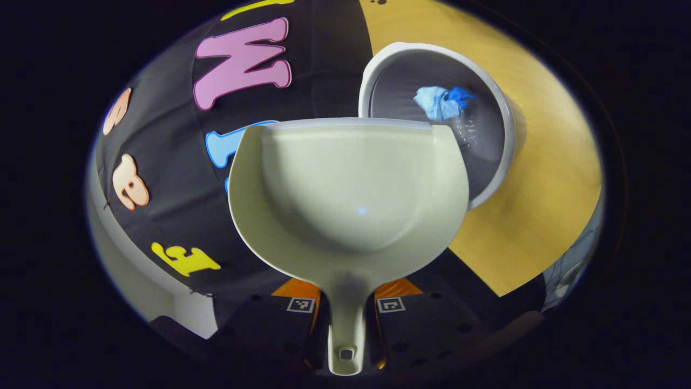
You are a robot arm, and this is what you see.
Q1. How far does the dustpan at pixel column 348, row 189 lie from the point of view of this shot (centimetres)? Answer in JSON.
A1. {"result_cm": 14.2}

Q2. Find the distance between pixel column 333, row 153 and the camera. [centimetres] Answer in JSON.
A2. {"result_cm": 14.0}

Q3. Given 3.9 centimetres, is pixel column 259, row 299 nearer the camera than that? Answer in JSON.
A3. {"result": false}

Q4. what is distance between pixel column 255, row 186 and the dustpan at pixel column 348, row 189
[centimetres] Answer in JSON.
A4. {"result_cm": 8.1}

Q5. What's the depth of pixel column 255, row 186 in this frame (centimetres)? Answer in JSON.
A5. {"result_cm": 13.4}

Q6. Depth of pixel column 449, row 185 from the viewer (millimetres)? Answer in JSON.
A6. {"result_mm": 125}

